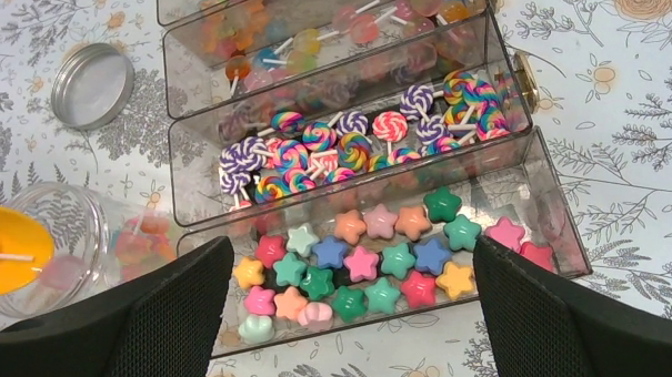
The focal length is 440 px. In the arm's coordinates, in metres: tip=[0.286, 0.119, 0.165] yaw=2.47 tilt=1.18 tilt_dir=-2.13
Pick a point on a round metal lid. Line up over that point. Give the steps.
Round metal lid: pixel (92, 88)
Going straight down, the gripper lands at: (413, 281)
Gap right in the image ≈ -0.303 m
Gap up in the image ≈ 0.191 m
Image right, in the arm's axes = (cos(yaw), sin(yaw)) = (cos(2.47), sin(2.47)) = (-0.783, 0.622)
Image up, in the arm's axes = (-sin(yaw), cos(yaw)) = (-0.622, -0.783)
Move = gap right × image right + gap up × image up = -0.303 × (-0.783, 0.622) + 0.191 × (-0.622, -0.783) = (0.118, -0.338) m
Target = tip + move = (0.286, 0.119) + (0.118, -0.338) = (0.404, -0.219) m
Distance to move = √(0.118² + (-0.338)²) = 0.358 m
Lined up to begin with (within 0.02 m)? 0.358 ≥ 0.02, so no
